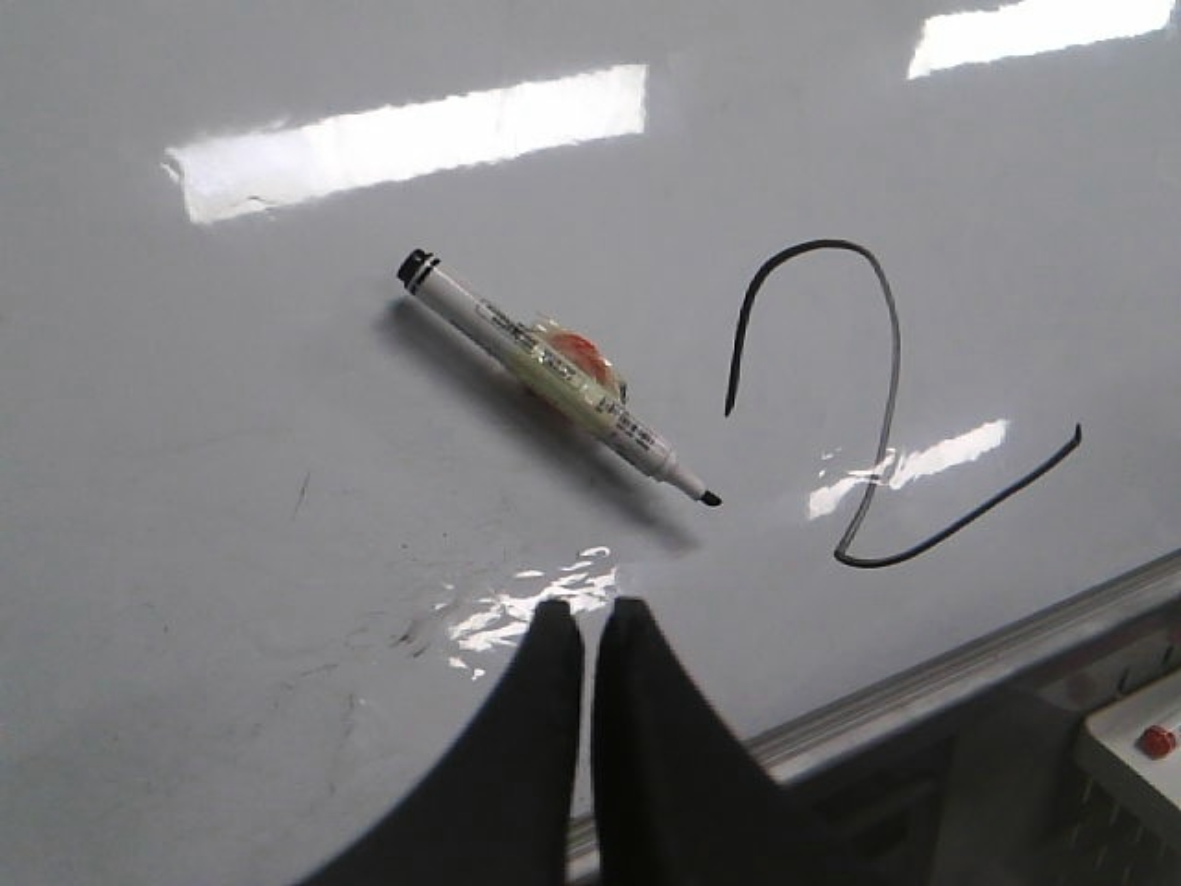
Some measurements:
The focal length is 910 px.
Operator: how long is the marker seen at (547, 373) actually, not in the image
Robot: Around 14 centimetres
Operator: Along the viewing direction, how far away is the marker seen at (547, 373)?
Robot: Around 31 centimetres
